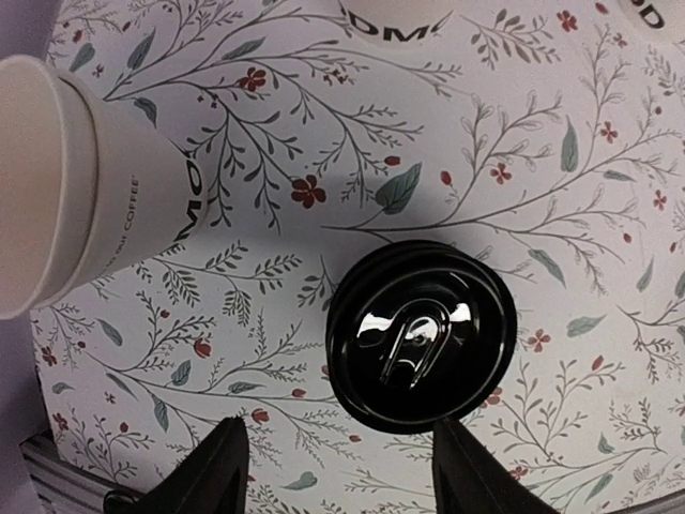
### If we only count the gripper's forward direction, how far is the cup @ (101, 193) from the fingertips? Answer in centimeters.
Around 3.0 centimeters forward.

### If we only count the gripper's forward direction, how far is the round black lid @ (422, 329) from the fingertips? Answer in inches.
Something like 2.8 inches.

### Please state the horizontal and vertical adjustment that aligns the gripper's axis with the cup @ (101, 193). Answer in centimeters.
Move 7.3 centimeters left and 6.3 centimeters up.

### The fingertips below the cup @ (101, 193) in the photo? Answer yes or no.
Yes.

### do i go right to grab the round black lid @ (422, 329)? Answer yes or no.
yes

